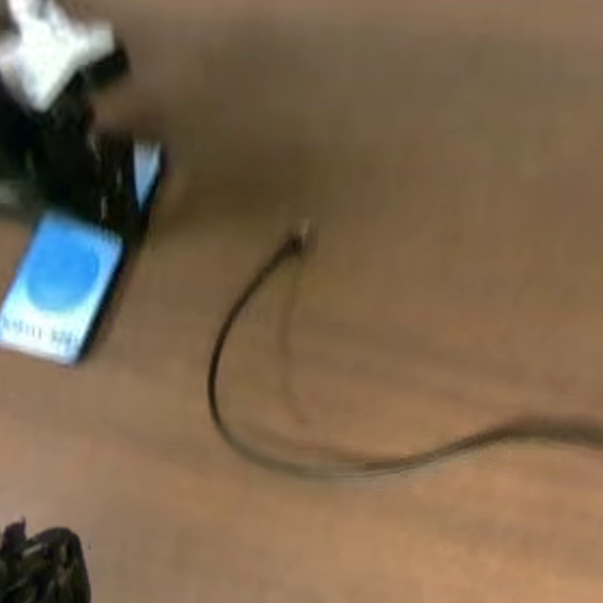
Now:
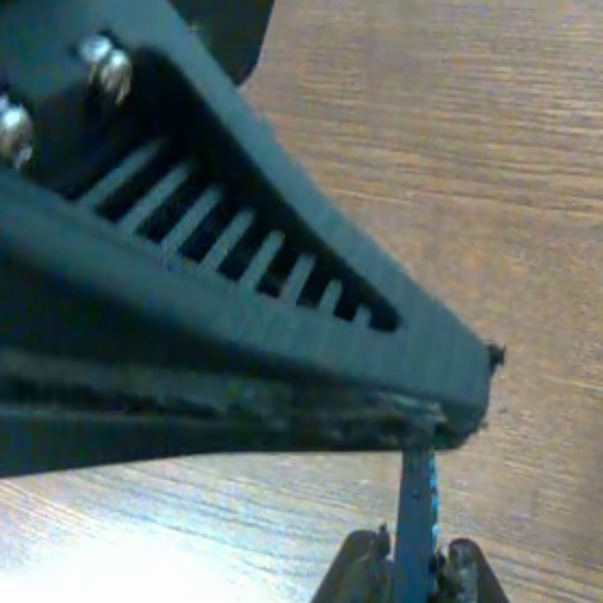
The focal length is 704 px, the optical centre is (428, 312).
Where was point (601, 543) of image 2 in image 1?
[201, 295]
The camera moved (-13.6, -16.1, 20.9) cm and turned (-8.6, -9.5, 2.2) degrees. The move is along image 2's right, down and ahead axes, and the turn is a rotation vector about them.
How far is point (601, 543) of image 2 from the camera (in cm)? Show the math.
Same point in image 1: (201, 295)
Lens distortion: small
Without the rotation = (201, 295) rotated by (8.6, 9.5, -2.2) degrees = (320, 197)
Disparity in y = 197 − 543 = -346 px
Pixels from centre = 197 − 312 = -115 px
Depth = (focal length × move down − pixels from centre × move ahead) / disparity = (704 × (-16.1) − (-115) × 20.9) / (-346) = (-11334.4 − (-2403.5)) / (-346) = -8930.9 / (-346) = 25.8 cm
